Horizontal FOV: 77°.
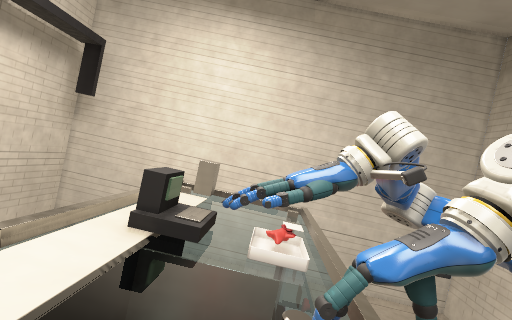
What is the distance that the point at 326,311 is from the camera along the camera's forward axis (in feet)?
0.93

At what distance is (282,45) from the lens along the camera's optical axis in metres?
3.69

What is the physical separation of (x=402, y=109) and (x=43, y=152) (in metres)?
4.00

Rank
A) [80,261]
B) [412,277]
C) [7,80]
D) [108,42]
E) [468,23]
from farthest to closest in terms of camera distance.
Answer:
[108,42]
[468,23]
[7,80]
[80,261]
[412,277]

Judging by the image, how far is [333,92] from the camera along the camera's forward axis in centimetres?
366.3

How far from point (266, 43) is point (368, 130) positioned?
3.46 m

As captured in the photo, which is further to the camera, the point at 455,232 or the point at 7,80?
the point at 7,80

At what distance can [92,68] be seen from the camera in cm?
344.3

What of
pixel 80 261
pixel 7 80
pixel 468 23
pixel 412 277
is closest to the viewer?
pixel 412 277

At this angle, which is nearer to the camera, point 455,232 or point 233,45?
point 455,232

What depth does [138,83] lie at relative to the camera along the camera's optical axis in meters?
3.79

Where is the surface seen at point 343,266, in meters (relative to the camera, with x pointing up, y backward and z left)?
(-0.424, -1.273, -0.349)

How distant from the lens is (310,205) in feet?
12.11

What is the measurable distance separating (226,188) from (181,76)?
141.8 cm

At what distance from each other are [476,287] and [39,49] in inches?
193.10

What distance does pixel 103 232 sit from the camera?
118.5 centimetres

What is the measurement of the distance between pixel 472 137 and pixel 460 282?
5.231ft

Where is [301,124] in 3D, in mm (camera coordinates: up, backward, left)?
(409, -3686, -525)

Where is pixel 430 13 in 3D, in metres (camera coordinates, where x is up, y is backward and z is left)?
(1.563, -3.410, -1.862)

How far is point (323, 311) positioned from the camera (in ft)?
0.93

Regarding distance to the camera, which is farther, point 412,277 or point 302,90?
point 302,90

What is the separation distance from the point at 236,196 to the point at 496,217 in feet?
1.00

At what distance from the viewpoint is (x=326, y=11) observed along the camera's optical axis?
12.002ft
